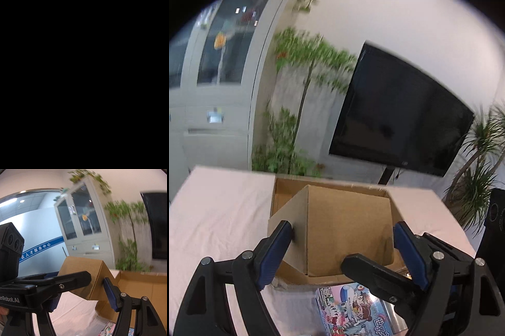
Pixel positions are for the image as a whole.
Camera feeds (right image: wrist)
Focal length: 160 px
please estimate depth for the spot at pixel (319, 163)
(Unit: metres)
Roughly 1.291 metres.
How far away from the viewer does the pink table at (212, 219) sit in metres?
Roughly 0.341 metres from the viewpoint.
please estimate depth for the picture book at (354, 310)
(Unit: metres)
Somewhere near 0.197 metres.
